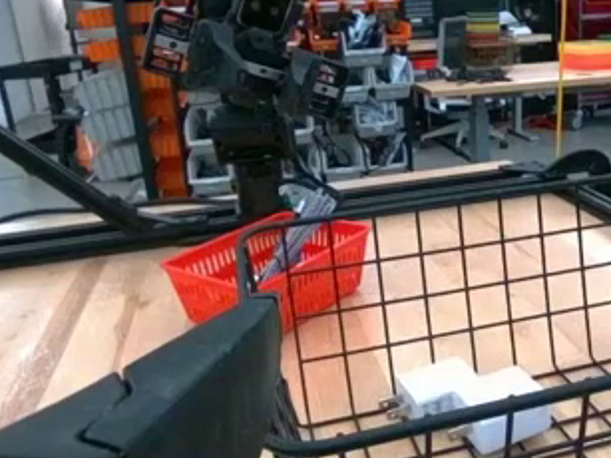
Of pixel (550,220) and pixel (399,114), the lower depth value goes to pixel (550,220).
Measured from the camera, pixel (379,311) is 55 centimetres away.
The distance between the camera and pixel (44,0) comes out to 493 centimetres.
Between pixel (387,381) and pixel (391,90), the one that lies farther from the camera is pixel (391,90).
The range from the camera to pixel (58,411) is 7 centimetres.
Pixel (550,220) and pixel (391,90) are 167 centimetres apart.
The actual distance between pixel (399,114) and pixel (379,311) is close to 191 centimetres.
